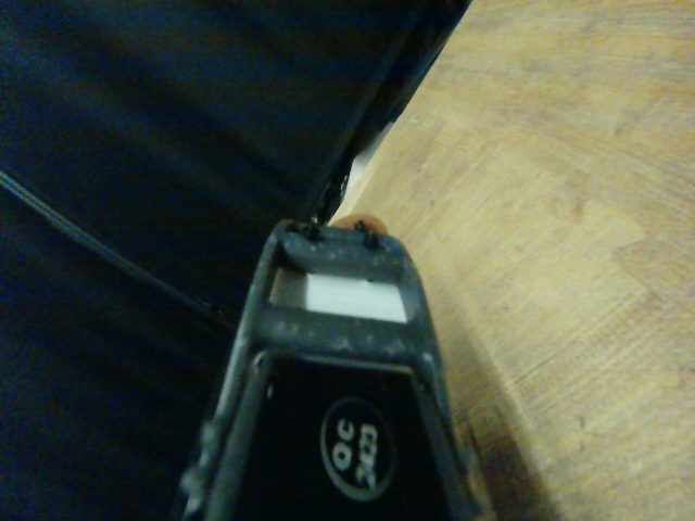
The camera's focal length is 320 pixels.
How far away from the viewer does the point at column 595, row 484 sit?
Answer:
13.4 centimeters, roughly.
What's the range from the camera to the point at column 487, row 231?
Answer:
It's 24.7 centimeters away.
Between the point at column 373, row 135 and the point at column 669, row 223, how far is it?
Answer:
The distance is about 42.9 centimeters.
Q: distance between the point at column 487, row 231 and the point at column 515, row 422?
Answer:
roughly 12.9 centimeters
How distant is the point at column 595, row 484 from the point at column 530, row 366?
Answer:
Close to 5.6 centimeters.
